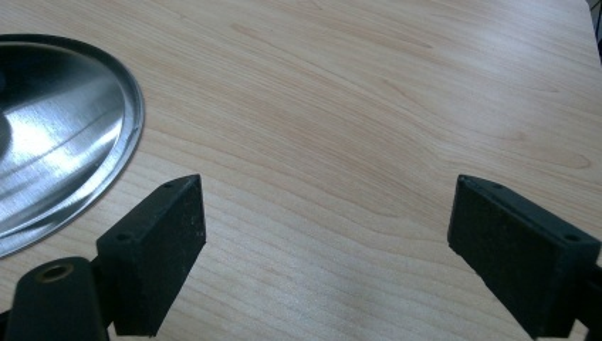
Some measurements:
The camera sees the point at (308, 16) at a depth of 24 cm.
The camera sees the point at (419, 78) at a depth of 21 cm.
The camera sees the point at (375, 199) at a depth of 16 cm.
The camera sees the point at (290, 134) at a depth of 18 cm.
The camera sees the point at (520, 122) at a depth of 20 cm.
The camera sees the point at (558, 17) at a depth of 28 cm.
